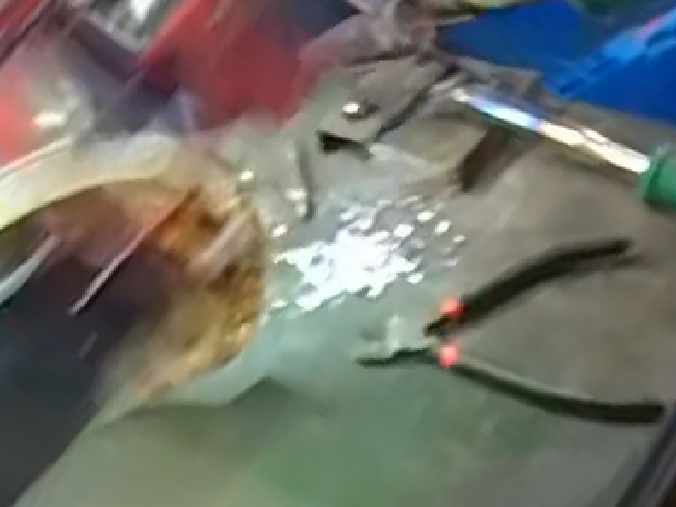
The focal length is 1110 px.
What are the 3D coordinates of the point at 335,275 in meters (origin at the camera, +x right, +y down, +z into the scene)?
(-0.001, 0.012, 0.609)

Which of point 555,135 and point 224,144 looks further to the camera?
point 224,144

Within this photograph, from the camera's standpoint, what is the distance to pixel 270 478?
50.3cm

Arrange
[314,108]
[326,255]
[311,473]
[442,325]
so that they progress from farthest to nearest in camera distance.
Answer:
[314,108]
[326,255]
[442,325]
[311,473]

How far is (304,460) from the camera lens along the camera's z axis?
0.509 metres

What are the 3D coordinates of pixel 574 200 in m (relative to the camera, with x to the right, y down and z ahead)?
(0.138, -0.031, 0.643)

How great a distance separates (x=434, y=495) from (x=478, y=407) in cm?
5.2

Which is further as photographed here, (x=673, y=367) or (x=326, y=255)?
(x=326, y=255)

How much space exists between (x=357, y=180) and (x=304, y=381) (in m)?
0.180

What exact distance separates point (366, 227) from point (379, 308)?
0.073 meters

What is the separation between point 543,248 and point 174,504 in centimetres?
24.0

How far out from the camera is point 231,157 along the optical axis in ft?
2.341

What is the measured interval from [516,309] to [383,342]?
0.072m

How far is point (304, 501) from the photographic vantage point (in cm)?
49.1

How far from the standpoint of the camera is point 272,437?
0.523 m

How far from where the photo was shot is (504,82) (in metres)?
0.732

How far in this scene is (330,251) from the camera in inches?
24.61

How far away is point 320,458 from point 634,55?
726 mm

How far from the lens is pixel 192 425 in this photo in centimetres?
53.9

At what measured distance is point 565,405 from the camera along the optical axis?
0.509 metres

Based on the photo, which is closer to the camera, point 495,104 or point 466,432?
point 466,432

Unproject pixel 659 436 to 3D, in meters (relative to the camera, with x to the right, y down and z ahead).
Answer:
(0.146, 0.083, 0.497)

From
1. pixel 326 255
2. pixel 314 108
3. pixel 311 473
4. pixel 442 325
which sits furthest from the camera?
pixel 314 108
